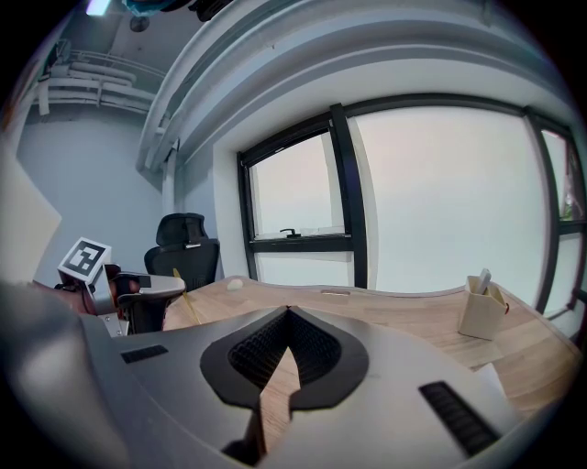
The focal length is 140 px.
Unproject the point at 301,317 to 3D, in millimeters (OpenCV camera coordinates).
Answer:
(5, 57, 89)

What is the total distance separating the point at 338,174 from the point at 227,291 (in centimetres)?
86.4

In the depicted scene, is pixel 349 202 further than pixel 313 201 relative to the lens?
No

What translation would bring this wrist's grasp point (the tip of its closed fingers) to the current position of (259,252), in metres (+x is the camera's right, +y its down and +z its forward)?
(-0.282, 0.083, 1.013)

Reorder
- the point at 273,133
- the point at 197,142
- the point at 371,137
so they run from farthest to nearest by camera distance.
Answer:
1. the point at 197,142
2. the point at 273,133
3. the point at 371,137

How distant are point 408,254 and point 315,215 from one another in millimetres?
614

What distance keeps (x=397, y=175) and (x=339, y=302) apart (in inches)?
29.11

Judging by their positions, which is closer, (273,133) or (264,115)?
(264,115)

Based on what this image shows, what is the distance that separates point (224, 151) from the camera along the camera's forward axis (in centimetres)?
96.9

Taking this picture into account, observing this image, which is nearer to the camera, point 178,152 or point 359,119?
point 359,119

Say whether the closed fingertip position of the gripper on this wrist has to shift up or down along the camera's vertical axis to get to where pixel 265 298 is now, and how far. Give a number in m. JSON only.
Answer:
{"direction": "down", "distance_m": 0.199}

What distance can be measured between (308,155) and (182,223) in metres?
0.897

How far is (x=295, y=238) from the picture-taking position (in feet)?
3.116

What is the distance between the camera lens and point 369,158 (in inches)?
27.57

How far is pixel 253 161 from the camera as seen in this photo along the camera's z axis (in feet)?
3.428

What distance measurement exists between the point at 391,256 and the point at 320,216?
0.497 m

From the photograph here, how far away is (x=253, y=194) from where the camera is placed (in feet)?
3.723

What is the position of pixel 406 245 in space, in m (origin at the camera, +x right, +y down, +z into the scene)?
(0.635, 0.051, 0.653)

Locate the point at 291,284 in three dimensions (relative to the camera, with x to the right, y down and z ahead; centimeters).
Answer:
(-2.2, 37.7, 103.9)

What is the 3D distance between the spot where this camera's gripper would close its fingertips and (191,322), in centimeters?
47.7

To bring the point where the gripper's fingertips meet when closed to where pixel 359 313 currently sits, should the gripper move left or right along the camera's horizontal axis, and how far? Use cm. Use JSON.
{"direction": "right", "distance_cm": 19.9}

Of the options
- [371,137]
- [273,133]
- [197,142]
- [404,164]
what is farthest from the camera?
[197,142]

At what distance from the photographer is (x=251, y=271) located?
1.128 metres

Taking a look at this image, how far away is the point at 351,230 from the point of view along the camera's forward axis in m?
0.724

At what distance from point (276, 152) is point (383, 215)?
85.3 centimetres

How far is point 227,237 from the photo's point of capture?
98.1 centimetres

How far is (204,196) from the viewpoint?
98.2 centimetres
